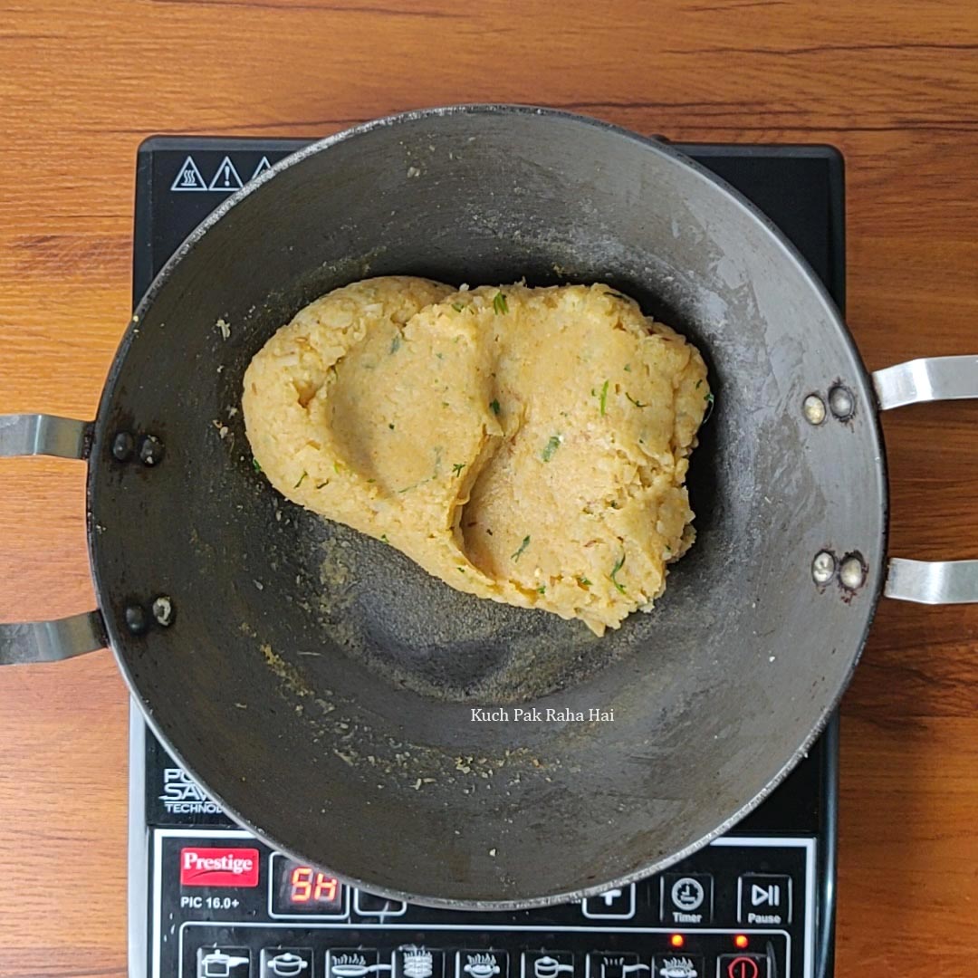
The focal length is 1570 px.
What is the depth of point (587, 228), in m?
0.603
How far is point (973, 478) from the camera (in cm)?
63.5
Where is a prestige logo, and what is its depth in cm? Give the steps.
Location: (218, 867)
Opposite edges: (180, 867), (257, 867)
Span in the image = 257 - 180 = 77 px
Physical span ≈ 3.0 cm
Distance = focal length × physical span / span in the image = 1570 × 3.0 / 77 = 61.2 cm
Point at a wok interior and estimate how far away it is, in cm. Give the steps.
Location: (414, 650)
Opposite edges: (402, 891), (578, 122)
Span in the image = √((578 - 402)² + (891 - 122)²) = 789 px
Physical span ≈ 30.6 cm
Distance = focal length × physical span / span in the image = 1570 × 30.6 / 789 = 60.9 cm
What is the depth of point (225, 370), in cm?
61.8
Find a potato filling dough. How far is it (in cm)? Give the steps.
Location: (492, 437)
Opposite edges: (249, 367), (684, 488)
Span in the image = √((684 - 249)² + (488 - 367)²) = 452 px
Physical span ≈ 17.9 cm
Distance = focal length × physical span / span in the image = 1570 × 17.9 / 452 = 62.2 cm
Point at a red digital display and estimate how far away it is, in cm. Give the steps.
Location: (304, 890)
Opposite edges: (273, 877), (342, 905)
Span in the image = √((342 - 273)² + (905 - 877)²) = 74 px
Physical span ≈ 2.9 cm
Distance = focal length × physical span / span in the image = 1570 × 2.9 / 74 = 61.5 cm
